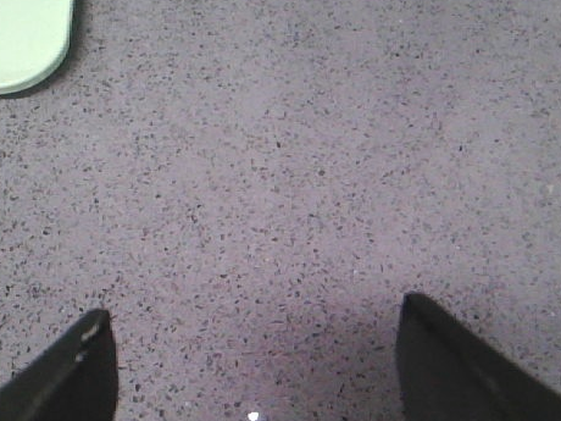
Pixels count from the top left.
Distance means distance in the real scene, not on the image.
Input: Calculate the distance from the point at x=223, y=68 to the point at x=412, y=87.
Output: 4.1in
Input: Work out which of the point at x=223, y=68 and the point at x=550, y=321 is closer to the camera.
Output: the point at x=550, y=321
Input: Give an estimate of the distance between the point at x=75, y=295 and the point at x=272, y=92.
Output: 5.7in
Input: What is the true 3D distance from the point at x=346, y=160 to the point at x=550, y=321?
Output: 4.6in
